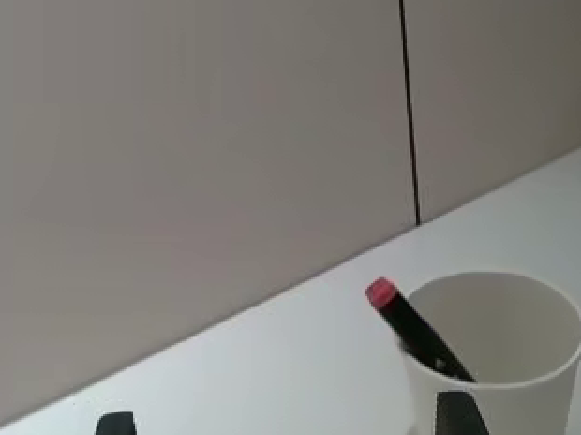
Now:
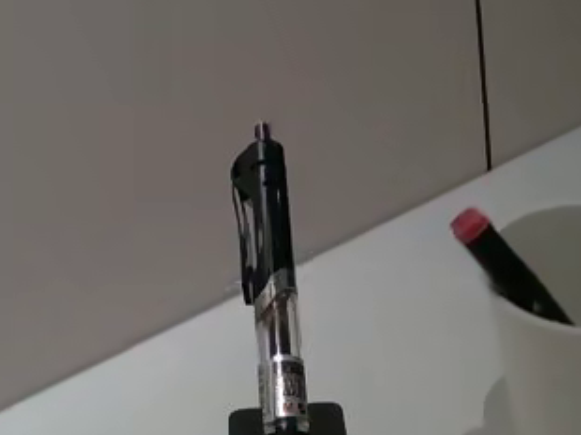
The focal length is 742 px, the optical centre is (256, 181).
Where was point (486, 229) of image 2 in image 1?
[395, 297]
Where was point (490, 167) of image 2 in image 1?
[419, 223]
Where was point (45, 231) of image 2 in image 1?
[3, 284]
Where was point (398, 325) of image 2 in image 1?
[328, 373]
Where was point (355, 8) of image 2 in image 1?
[293, 82]
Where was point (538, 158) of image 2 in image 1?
[461, 217]
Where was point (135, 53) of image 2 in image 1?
[92, 122]
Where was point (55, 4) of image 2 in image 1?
[19, 78]
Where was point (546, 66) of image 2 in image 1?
[468, 134]
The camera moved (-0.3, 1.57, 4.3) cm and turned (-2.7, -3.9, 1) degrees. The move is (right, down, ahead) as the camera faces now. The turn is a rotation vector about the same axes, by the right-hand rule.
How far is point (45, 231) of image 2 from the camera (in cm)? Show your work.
In image 1: (3, 284)
Lens distortion: small
Corrected for the turn = (3, 284) rotated by (2.7, 3.9, -1) degrees = (61, 251)
Disparity in y = 251 - 231 = 20 px
Pixels from centre = 251 - 181 = 70 px
Depth = (focal length × move down - pixels from centre × move ahead) / disparity = (742 × 1.57 - 70 × 4.3) / 20 = (1164.94 - 301) / 20 = 863.94 / 20 = 43.2 cm
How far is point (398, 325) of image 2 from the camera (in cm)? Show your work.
In image 1: (328, 373)
Lens distortion: small
Corrected for the turn = (328, 373) rotated by (2.7, 3.9, -1) degrees = (381, 336)
Disparity in x = 381 - 398 = -17 px
Pixels from centre = 381 - 256 = 125 px
Depth = (focal length × move right - pixels from centre × move ahead) / disparity = (742 × (-0.3) - 125 × 4.3) / (-17) = (-222.6 - 537.5) / (-17) = -760.1 / (-17) = 44.7 cm
